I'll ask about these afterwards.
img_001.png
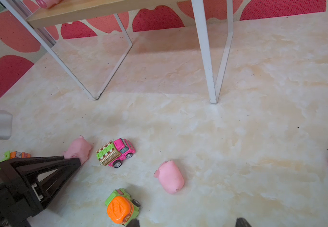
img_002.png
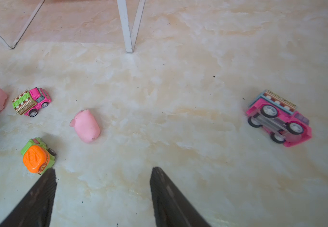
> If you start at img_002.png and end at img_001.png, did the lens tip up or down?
Up.
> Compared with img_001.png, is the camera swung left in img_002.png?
No.
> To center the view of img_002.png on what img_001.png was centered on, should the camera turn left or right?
Left.
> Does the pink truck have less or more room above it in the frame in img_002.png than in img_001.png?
Less.
